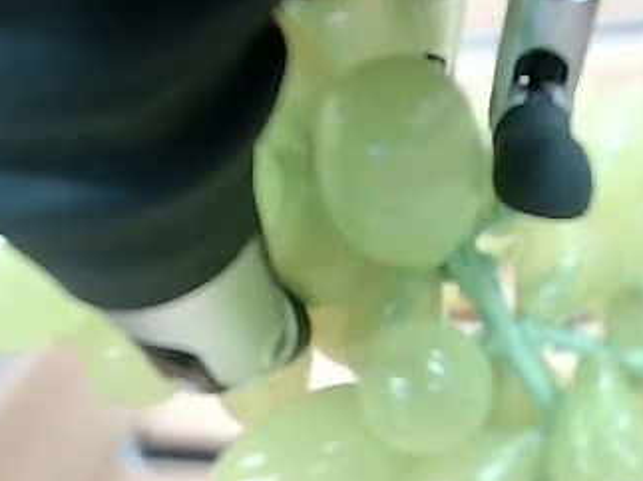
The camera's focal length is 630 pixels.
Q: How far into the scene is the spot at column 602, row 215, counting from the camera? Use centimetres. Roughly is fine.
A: 13 cm
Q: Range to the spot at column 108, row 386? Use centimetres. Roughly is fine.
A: 12 cm
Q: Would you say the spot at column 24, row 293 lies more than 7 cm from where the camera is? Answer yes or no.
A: yes
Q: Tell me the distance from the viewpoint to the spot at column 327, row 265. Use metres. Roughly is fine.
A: 0.11 m
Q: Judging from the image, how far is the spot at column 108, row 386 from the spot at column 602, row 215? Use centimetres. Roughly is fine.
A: 11 cm
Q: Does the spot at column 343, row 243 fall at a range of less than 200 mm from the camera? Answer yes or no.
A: yes
